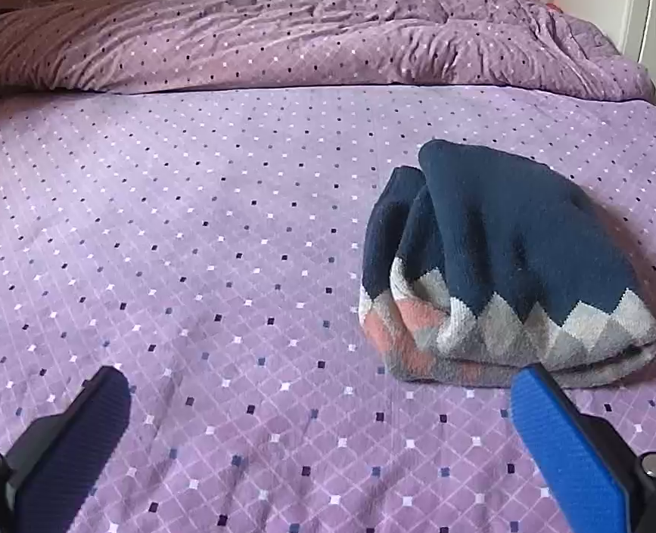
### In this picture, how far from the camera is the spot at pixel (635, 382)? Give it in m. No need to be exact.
0.37 metres.

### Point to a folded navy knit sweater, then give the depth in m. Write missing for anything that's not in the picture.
(499, 268), 0.38 metres

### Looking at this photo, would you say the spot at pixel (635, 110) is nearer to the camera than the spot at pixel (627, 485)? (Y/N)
N.

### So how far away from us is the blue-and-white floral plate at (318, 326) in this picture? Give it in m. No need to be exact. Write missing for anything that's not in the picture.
missing

